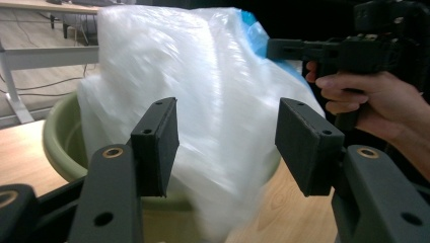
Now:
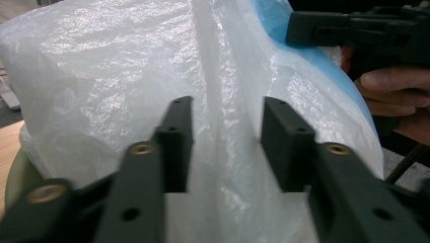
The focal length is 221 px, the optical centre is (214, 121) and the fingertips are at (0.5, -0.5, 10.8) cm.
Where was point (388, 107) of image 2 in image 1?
[342, 105]
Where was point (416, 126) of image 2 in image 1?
[369, 121]
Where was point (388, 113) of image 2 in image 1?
[343, 110]
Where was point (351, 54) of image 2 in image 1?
[315, 67]
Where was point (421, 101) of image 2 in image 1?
[361, 99]
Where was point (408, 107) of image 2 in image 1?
[354, 104]
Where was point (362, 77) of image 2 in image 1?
[317, 80]
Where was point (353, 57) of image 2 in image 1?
[317, 69]
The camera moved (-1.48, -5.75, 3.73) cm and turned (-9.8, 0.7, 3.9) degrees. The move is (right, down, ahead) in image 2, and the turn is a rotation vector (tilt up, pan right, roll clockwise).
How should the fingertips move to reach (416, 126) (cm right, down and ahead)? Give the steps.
Same point in image 1: (369, 121)
Lens distortion: small
Corrected for the turn = (369, 121) rotated by (9.8, -0.7, -3.9) degrees = (366, 72)
Shift in y = 72 − 126 = -54 px
Pixels from centre = 72 − 121 = -49 px
Depth = (focal length × move down − pixels from centre × move ahead) / shift = (221 × (-5.75) − (-49) × 3.73) / (-54) = (-1270.75 − (-182.77)) / (-54) = -1087.98 / (-54) = 20.1 cm
Right of the camera = (x − centre x) × depth / focal length = (416 − 214) × 20.1 / 221 = 18.4 cm
Down from the camera = (y − centre y) × depth / focal length = (126 − 121) × 20.1 / 221 = 0.5 cm
Offset = (right, down, depth) − fingertips = (18.4, 0.5, 20.1) − (0.5, -0.5, 10.8) = (17.9, 1.0, 9.3) cm
Would closing now pinch that exact spot? no
